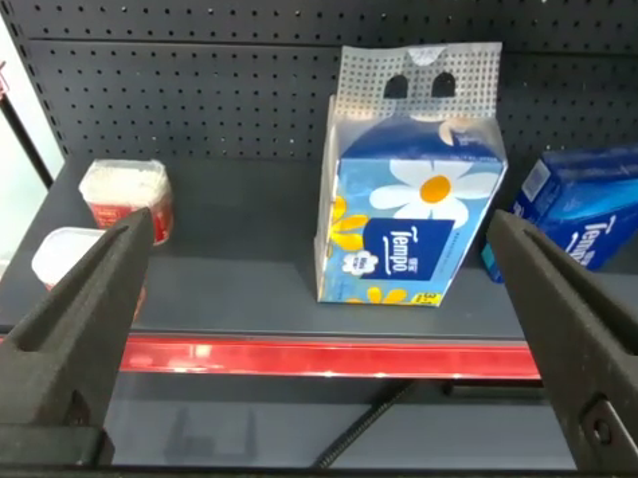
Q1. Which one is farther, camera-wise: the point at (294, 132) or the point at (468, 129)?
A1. The point at (294, 132)

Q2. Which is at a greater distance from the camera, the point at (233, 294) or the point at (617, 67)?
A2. The point at (617, 67)

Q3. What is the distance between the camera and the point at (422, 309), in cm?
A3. 48.1 cm

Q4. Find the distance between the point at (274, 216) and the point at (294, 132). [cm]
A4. 13.3 cm

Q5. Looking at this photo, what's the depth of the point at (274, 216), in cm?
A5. 56.1 cm

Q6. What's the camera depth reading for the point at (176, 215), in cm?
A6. 55.0 cm

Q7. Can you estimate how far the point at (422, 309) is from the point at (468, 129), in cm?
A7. 20.5 cm

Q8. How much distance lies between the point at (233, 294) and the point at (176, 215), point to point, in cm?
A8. 14.4 cm

